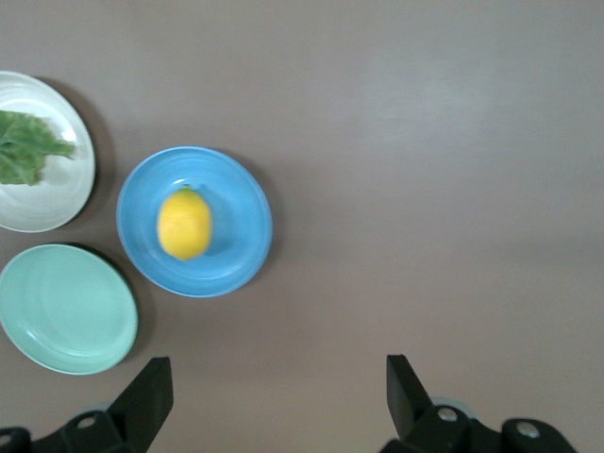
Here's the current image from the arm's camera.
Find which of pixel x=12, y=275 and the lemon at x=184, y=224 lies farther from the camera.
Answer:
Pixel x=12, y=275.
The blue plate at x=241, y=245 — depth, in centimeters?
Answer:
48.6 centimeters.
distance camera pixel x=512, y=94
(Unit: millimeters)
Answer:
430 millimeters.
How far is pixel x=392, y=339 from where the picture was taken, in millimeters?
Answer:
514 millimeters.
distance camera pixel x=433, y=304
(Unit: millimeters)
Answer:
498 millimeters.
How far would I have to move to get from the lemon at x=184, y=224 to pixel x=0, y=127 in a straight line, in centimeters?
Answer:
27.8 centimeters.
